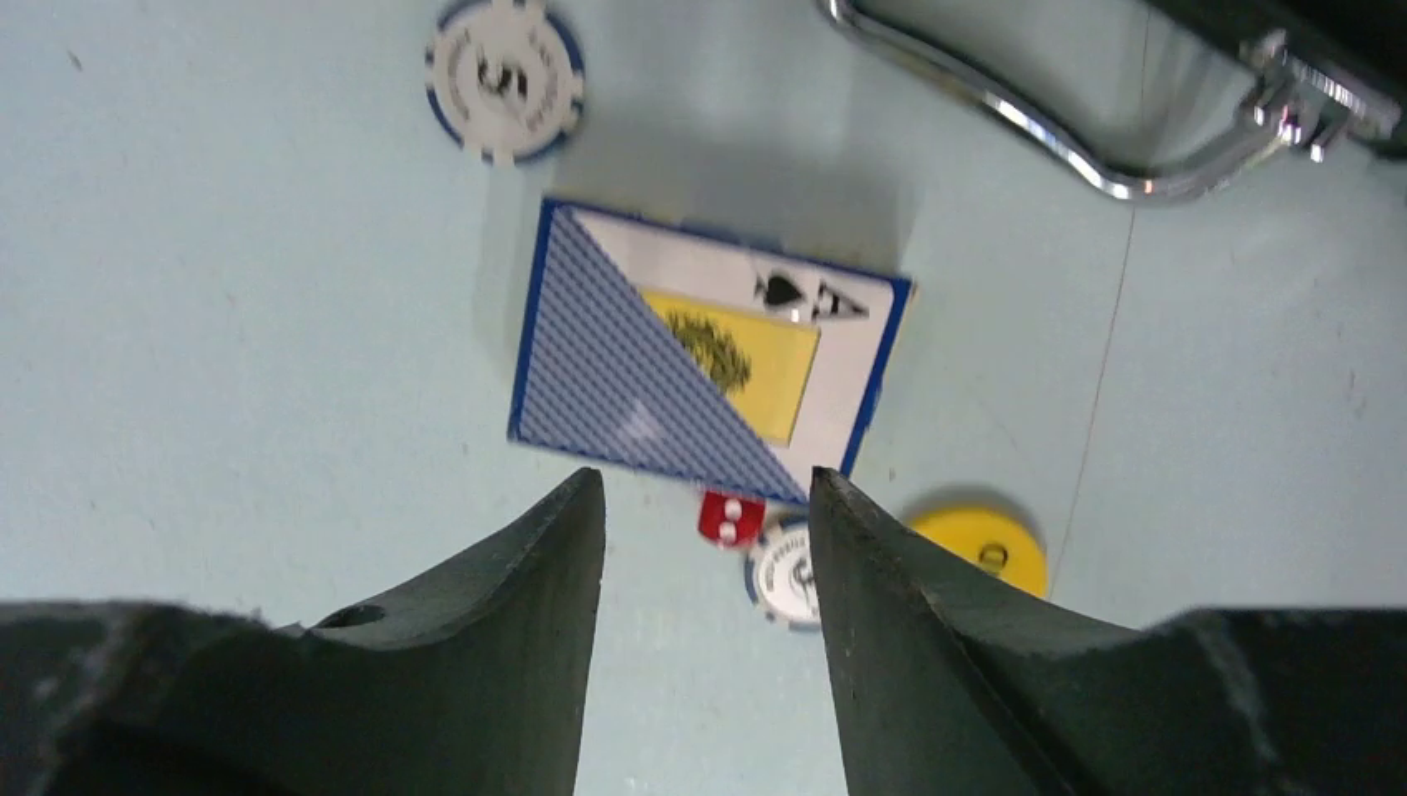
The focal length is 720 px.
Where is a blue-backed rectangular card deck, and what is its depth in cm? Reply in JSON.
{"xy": [705, 347], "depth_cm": 17.7}
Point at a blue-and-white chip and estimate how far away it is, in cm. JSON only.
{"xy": [505, 82], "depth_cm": 17.7}
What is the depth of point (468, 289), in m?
0.196
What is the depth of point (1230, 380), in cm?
19.4
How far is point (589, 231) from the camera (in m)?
0.169
